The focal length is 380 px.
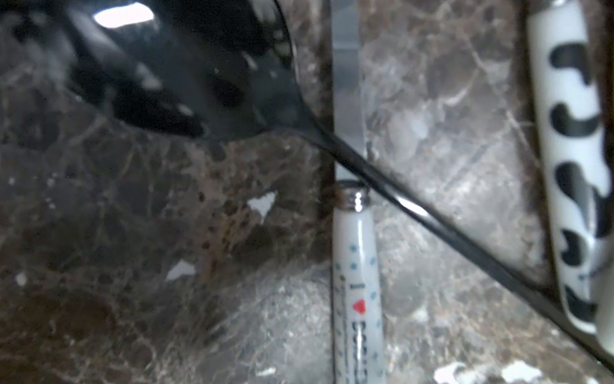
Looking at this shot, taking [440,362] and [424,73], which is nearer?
[424,73]

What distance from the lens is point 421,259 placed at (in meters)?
0.11

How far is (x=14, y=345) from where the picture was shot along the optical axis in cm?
10.6

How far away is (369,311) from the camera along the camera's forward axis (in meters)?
0.10

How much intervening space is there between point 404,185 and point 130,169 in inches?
2.70

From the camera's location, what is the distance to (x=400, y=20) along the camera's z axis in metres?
0.09

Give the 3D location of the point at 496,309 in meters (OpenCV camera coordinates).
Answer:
(0.059, 0.034, 0.113)

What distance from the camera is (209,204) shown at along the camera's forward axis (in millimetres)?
98

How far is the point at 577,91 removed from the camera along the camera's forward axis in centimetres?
8.6

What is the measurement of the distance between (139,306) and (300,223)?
0.05 meters

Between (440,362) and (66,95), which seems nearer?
(66,95)

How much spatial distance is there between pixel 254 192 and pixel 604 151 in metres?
0.09

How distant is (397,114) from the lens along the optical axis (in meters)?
0.10

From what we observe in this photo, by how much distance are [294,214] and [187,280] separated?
34 millimetres

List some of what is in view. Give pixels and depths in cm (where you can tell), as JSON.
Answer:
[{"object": "black spoon", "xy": [166, 44]}, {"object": "white printed spoon handle", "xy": [358, 320], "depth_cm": 9.7}]

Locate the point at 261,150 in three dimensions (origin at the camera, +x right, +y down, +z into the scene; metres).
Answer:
(-0.011, -0.009, 0.095)

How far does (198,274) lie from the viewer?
0.10m
